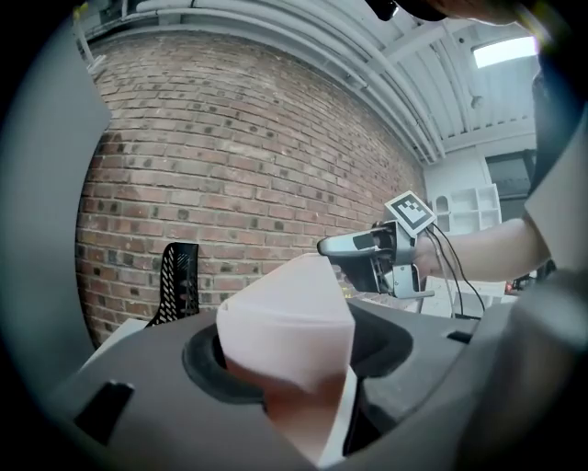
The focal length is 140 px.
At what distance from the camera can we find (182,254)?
1.286 feet

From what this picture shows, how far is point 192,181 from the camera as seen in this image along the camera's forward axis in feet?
1.353

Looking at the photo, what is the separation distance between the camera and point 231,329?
6.5cm

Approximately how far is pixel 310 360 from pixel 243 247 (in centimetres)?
48.4

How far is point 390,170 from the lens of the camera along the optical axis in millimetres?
1087

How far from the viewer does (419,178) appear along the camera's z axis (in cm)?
163.9

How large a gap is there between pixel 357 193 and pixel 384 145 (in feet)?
2.640

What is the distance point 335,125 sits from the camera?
0.759 metres

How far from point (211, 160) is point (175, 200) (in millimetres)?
198

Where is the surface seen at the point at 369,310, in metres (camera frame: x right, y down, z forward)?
(0.049, 0.051, 0.078)

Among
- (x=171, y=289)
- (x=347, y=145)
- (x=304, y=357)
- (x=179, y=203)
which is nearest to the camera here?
(x=304, y=357)

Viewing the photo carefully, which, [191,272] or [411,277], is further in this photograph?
[191,272]

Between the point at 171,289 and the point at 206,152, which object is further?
the point at 206,152

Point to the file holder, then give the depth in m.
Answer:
[180, 281], 0.385 m

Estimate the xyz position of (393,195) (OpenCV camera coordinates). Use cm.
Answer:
(89.2, -34.4, 109.0)

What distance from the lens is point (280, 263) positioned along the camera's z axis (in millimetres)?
570

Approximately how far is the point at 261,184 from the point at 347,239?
1.513 feet

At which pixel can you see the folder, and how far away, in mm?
(285, 332), 64 mm

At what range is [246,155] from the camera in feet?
1.660
